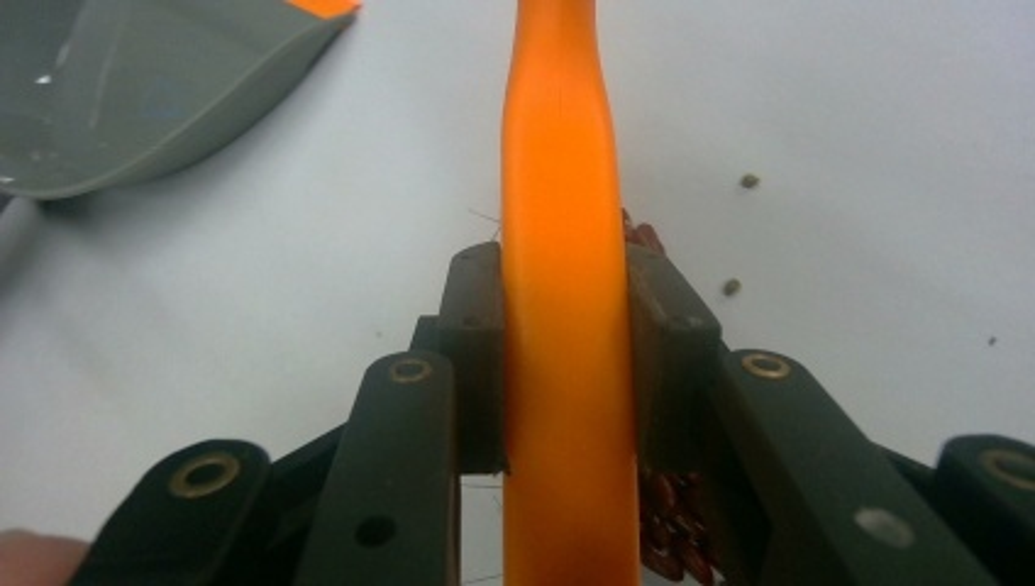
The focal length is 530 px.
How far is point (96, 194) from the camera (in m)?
0.247
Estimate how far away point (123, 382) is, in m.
0.216
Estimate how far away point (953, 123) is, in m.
0.157
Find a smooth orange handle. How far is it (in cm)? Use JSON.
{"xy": [569, 484], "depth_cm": 8.2}
